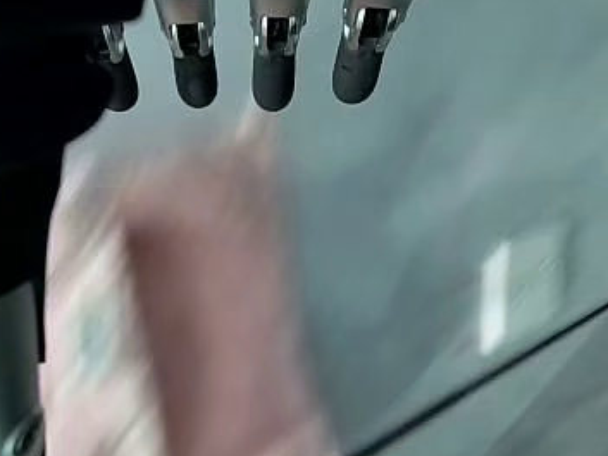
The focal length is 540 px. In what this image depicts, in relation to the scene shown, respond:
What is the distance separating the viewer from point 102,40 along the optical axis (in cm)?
12.6

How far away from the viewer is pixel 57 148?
0.204 feet

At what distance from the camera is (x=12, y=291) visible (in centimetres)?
6.5

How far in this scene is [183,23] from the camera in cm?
14.0

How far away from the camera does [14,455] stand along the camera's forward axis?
74 millimetres

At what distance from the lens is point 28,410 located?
0.074 meters

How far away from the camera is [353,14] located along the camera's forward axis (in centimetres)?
14.0

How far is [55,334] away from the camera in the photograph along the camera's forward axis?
234mm
